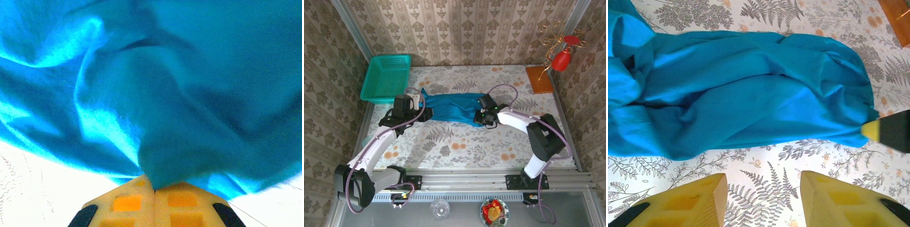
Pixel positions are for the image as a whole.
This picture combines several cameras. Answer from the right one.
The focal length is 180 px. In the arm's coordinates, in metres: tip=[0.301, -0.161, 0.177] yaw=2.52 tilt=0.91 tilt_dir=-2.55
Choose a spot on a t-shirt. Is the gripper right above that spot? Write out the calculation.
T-shirt: at (749, 90)
Spot straight below the gripper: (711, 184)
Offset right in the image ~ 0.032 m
Offset up in the image ~ 0.117 m
Image right, in the arm's axes = (cos(yaw), sin(yaw)) = (cos(2.52), sin(2.52)) = (-0.813, 0.582)
Image up, in the arm's axes = (-sin(yaw), cos(yaw)) = (-0.582, -0.813)
Move = offset right * image right + offset up * image up = 0.032 * (-0.813, 0.582) + 0.117 * (-0.582, -0.813) = (-0.094, -0.076) m
Goal = tip + move = (0.301, -0.161) + (-0.094, -0.076) = (0.207, -0.237) m
Length of the move = sqrt((-0.094)**2 + (-0.076)**2) = 0.121 m
Lined up (within 0.02 m)? 0.121 >= 0.02, so no
